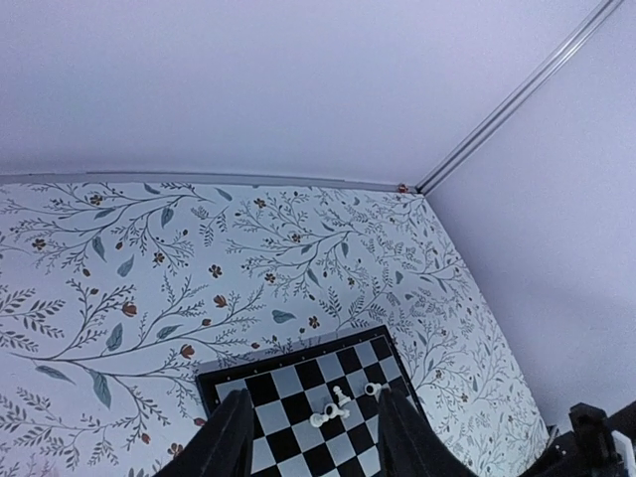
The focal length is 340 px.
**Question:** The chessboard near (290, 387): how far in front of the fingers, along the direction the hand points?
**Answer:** About 6.9 in, forward only.

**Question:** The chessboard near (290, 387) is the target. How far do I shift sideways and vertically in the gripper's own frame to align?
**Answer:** You'd move 1.1 in left and 8.2 in down.

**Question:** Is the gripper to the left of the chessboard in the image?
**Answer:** No.

